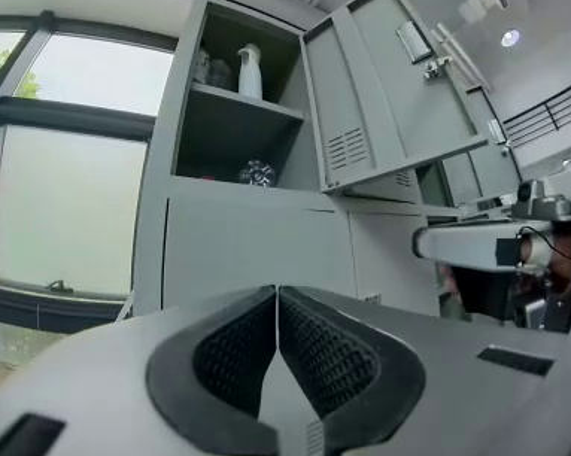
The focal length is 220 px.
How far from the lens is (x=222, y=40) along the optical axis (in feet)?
1.388

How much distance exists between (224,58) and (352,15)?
34.5 centimetres

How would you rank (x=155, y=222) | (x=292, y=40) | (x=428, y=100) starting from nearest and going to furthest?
(x=155, y=222)
(x=428, y=100)
(x=292, y=40)

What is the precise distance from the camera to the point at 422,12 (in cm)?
90.5

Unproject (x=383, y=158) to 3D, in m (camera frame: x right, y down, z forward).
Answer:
(0.148, -0.099, 0.310)

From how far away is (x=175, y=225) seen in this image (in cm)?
24.5

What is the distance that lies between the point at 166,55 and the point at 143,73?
0.204 metres

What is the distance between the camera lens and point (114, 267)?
85.6 centimetres

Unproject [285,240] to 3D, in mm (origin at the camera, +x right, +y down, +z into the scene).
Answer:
(0, 18, 319)

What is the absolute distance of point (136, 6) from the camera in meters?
0.706

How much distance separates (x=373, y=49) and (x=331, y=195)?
29.5 cm

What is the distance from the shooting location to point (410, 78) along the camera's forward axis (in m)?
0.287

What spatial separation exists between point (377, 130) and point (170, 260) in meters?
0.340

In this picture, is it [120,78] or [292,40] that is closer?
[292,40]

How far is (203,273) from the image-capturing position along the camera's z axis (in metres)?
0.252

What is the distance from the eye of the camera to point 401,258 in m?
0.451

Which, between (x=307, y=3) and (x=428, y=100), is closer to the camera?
(x=428, y=100)

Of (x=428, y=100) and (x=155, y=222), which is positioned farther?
(x=428, y=100)

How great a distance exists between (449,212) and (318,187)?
19.96 inches

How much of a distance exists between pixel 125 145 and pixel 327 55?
96.0 centimetres

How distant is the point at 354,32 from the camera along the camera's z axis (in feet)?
1.107

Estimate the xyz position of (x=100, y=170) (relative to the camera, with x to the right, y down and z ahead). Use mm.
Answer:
(-835, -226, 813)

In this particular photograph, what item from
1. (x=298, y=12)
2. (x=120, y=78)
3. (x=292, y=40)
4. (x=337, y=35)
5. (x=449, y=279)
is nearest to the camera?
(x=449, y=279)
